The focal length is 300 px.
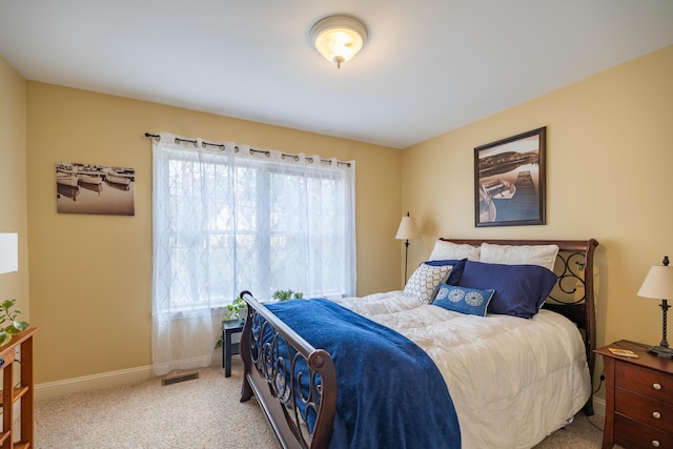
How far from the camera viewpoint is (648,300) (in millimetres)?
2031

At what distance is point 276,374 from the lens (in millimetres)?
1707

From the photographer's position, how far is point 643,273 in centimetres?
205

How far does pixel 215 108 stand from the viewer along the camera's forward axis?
2.97 metres

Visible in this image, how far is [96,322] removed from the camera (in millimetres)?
2574

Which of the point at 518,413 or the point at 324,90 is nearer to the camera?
the point at 518,413

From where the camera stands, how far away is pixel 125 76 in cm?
237

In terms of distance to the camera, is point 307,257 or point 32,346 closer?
point 32,346

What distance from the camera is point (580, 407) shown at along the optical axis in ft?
6.51

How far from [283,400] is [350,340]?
1.67 ft

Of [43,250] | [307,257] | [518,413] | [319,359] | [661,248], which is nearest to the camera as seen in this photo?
[319,359]

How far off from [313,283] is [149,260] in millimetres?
1679

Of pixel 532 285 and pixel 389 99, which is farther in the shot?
pixel 389 99

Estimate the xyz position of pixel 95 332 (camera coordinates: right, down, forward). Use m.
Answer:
(-2.08, 0.93, 2.57)

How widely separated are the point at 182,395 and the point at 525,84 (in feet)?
12.5

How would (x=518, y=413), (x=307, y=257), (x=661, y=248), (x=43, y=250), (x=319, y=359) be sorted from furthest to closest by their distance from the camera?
(x=307, y=257) → (x=43, y=250) → (x=661, y=248) → (x=518, y=413) → (x=319, y=359)

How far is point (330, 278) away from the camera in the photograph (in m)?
3.65

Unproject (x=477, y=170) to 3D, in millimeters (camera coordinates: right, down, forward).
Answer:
(1514, -574, 3193)

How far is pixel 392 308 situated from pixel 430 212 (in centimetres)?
178

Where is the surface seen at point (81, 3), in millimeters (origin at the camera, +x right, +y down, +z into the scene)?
(-1401, -1213, 1639)

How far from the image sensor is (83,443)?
73.9 inches

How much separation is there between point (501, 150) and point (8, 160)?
4087 millimetres

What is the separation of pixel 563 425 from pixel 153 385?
10.3 ft
